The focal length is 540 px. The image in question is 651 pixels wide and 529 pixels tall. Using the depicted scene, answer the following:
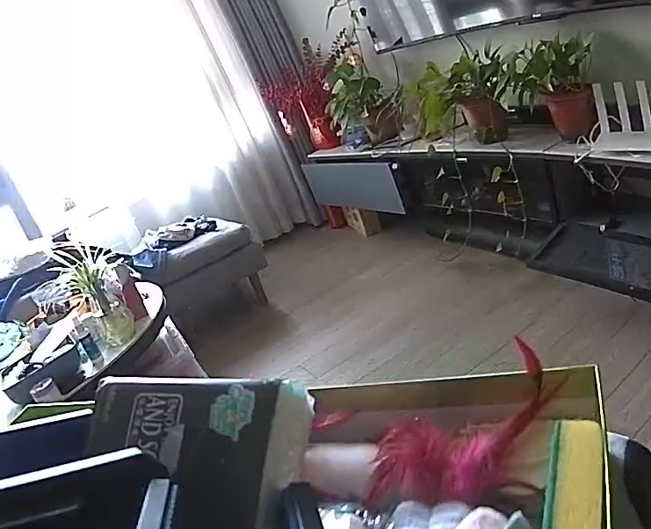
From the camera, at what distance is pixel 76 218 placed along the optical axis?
7.955 ft

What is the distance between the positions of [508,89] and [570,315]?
0.674m

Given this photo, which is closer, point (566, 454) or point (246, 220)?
point (566, 454)

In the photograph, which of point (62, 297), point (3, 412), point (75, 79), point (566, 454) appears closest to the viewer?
point (566, 454)

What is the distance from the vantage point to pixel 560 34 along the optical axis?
1.376m

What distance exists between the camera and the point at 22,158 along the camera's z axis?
228.8 cm

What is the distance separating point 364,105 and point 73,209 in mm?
1444

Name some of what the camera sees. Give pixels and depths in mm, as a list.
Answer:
- red feather toy [446, 458]: 288 mm
- yellow sponge [578, 493]: 216 mm

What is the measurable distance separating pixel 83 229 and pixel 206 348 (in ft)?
3.230

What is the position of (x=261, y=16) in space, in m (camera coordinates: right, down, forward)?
(-0.276, -1.293, 2.572)

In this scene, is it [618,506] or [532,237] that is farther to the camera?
[532,237]

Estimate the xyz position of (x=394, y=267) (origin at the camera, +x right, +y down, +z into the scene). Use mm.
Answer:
(262, 7, 2061)

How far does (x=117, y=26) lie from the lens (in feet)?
7.786

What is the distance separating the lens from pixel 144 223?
8.516 feet

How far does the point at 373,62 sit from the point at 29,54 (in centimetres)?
160.7

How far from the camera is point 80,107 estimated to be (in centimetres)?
237.4

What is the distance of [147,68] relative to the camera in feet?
8.107

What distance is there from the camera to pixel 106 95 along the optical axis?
241.8cm
